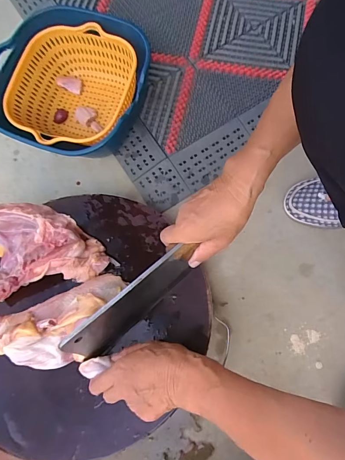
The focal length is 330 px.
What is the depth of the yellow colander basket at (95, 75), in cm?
56.3
